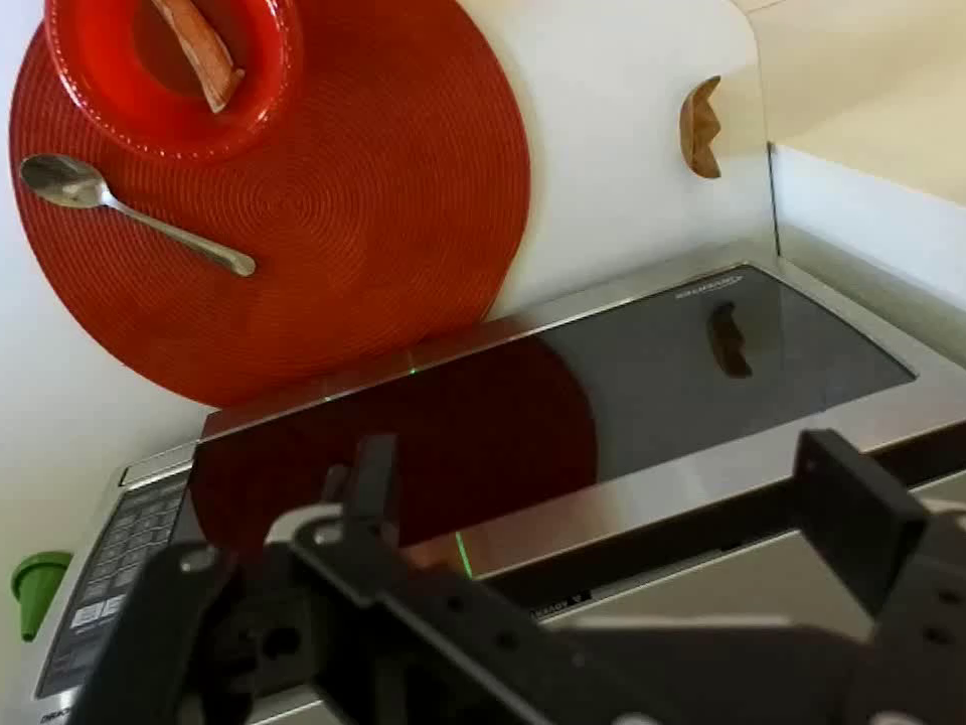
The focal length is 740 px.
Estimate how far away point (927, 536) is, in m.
0.114
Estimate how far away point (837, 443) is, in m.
0.147
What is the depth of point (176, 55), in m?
0.497
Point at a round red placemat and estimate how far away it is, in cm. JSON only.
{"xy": [372, 199], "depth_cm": 56.8}
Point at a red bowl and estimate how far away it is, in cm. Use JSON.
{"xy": [122, 66], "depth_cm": 48.5}
